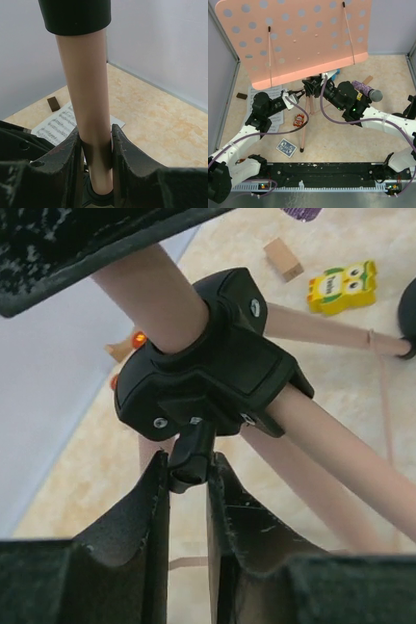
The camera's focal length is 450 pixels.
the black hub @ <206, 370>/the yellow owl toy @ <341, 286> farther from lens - the yellow owl toy
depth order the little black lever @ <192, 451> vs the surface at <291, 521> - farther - the surface at <291, 521>
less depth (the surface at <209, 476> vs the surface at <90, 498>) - the surface at <209, 476>
